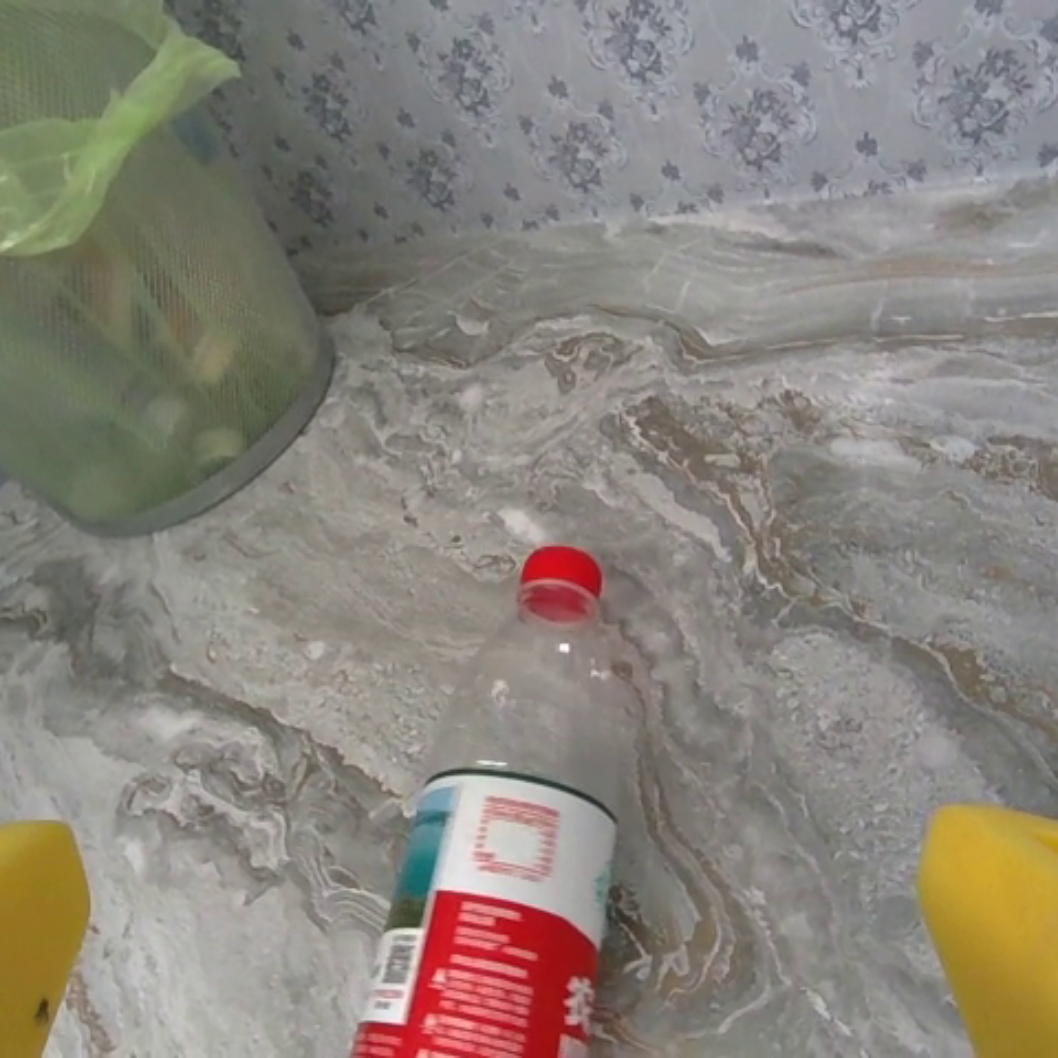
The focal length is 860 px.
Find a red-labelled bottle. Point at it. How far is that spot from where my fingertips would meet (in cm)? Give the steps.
Where the fingertips would meet: at (502, 855), depth ≈ 9.3 cm
Red-labelled bottle: at (486, 953), depth ≈ 22.9 cm
Ahead = object depth − fingertip depth = 22.9 − 9.3 = 13.6 cm
Right of the fingertips ≈ -0.3 cm
Down from the fingertips ≈ 7.8 cm
Distance = √(ahead² + right² + down²) = √(13.6² + (-0.3)² + 7.8²) = 15.7 cm
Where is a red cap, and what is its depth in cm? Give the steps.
Position in the image: (574, 567)
Opposite edges: (528, 561), (603, 575)
Apparent size = √((603 − 528)² + (575 − 561)²) = 76 px
Actual size ≈ 3.0 cm
Depth = focal length × actual size / apparent size = 860 × 3.0 / 76 = 33.9 cm
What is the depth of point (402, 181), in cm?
63.1
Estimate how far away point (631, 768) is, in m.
0.312
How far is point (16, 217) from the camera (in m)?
0.351
